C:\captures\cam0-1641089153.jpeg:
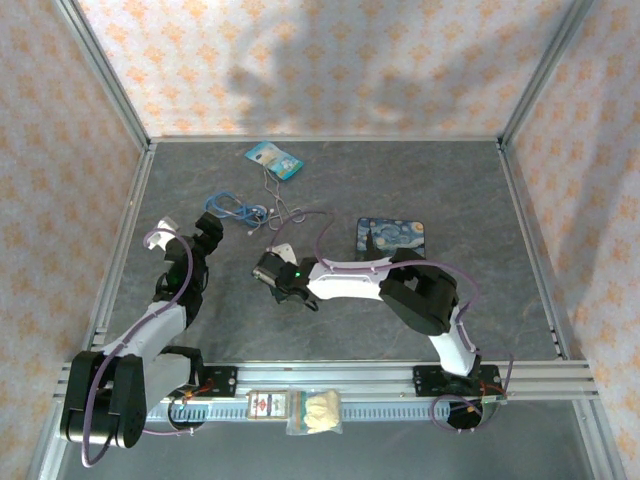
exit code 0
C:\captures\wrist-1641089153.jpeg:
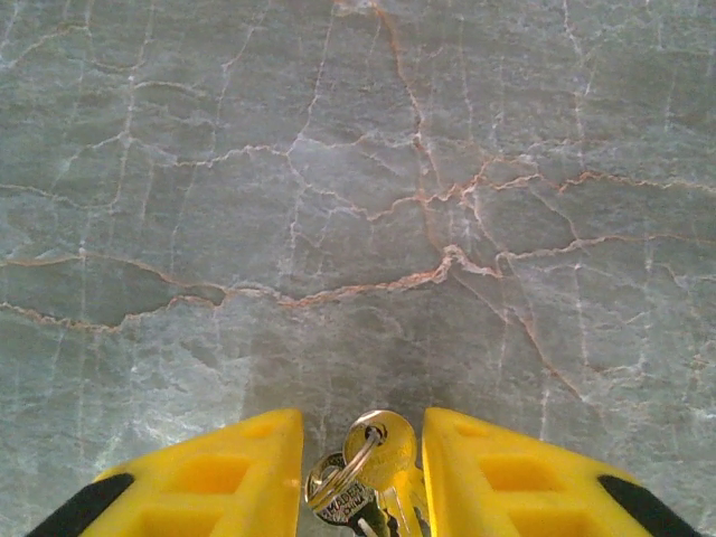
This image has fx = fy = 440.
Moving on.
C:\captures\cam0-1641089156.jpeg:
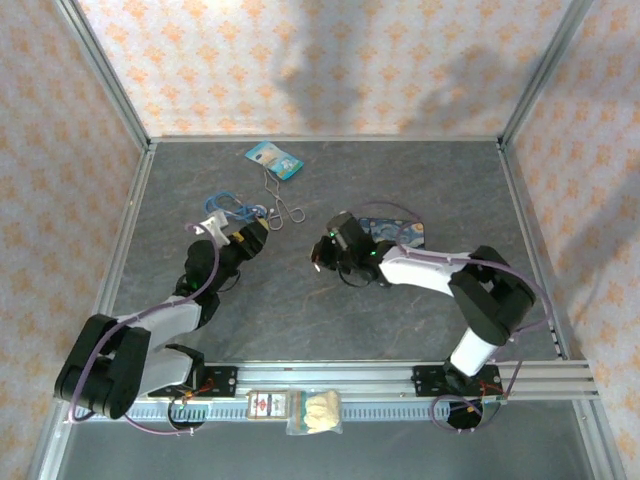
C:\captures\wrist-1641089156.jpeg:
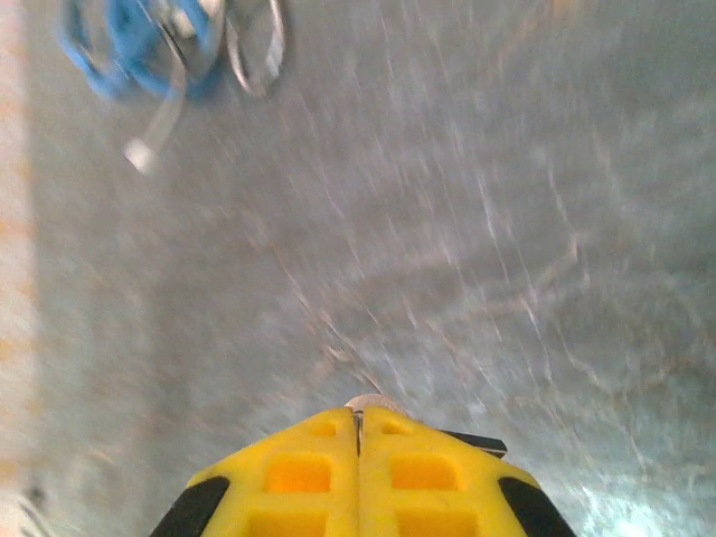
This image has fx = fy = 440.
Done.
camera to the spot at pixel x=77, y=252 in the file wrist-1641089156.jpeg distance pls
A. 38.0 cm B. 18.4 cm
A.
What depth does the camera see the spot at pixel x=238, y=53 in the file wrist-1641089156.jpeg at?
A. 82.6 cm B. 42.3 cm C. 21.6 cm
C.
